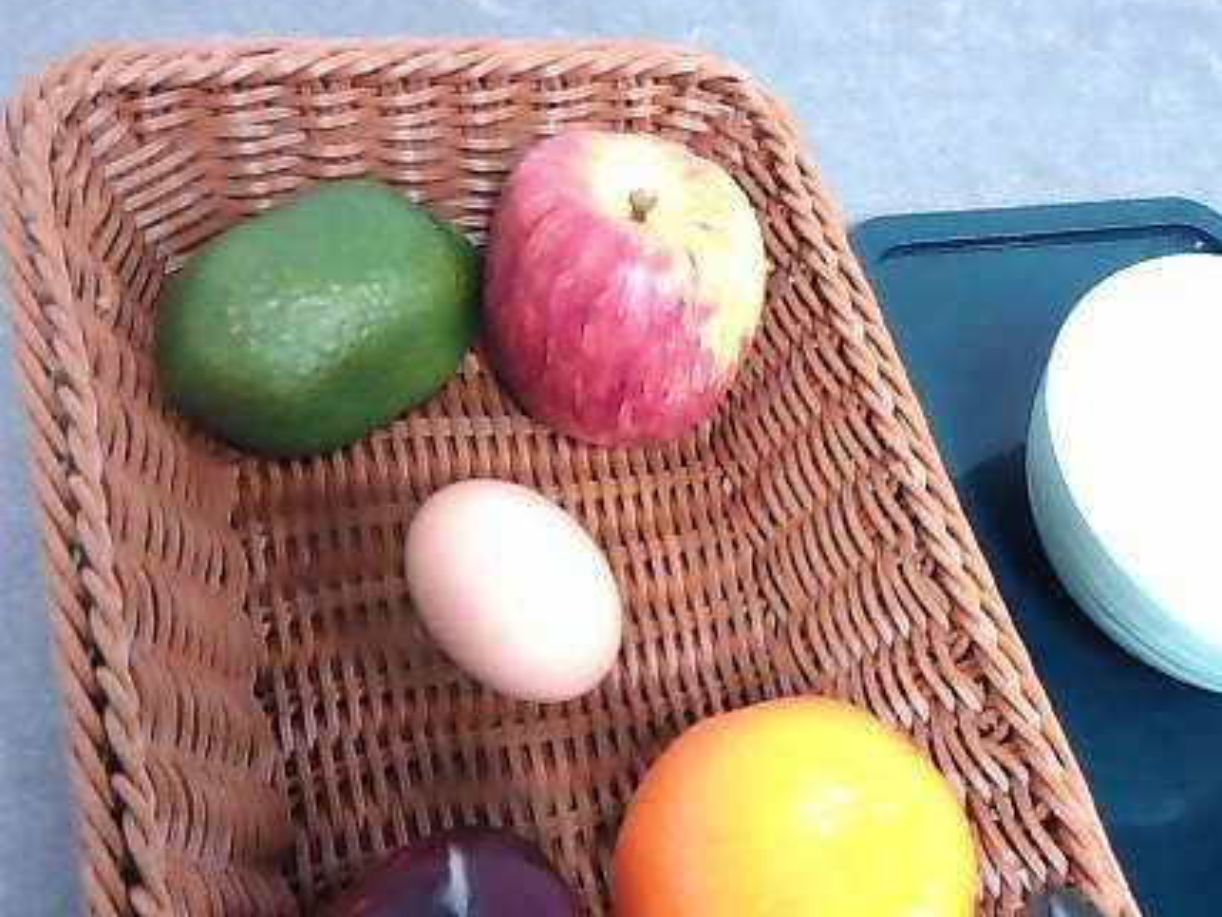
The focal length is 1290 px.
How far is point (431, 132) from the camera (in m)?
0.346
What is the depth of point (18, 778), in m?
0.292
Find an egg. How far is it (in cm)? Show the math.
Location: (511, 585)
Edges: (425, 502), (603, 679)
Size in pixels = √((603 - 425)² + (679 - 502)²) = 251 px
True size ≈ 5.8 cm
Depth = focal length × true size / size in pixels = 1290 × 5.8 / 251 = 29.8 cm
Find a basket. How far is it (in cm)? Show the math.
Location: (269, 727)
Edges: (68, 713), (998, 596)
Size in pixels = √((998 - 68)² + (713 - 596)²) = 937 px
True size ≈ 19.7 cm
Depth = focal length × true size / size in pixels = 1290 × 19.7 / 937 = 27.1 cm
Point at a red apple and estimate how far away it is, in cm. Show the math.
Location: (625, 271)
Edges: (625, 135), (625, 439)
Size in pixels = 439 - 135 = 304 px
True size ≈ 7.5 cm
Depth = focal length × true size / size in pixels = 1290 × 7.5 / 304 = 31.8 cm
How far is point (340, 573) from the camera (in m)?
0.323
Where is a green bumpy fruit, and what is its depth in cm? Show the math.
Location: (320, 320)
Edges: (167, 395), (470, 244)
Size in pixels = √((470 - 167)² + (395 - 244)²) = 339 px
True size ≈ 8.1 cm
Depth = focal length × true size / size in pixels = 1290 × 8.1 / 339 = 30.8 cm
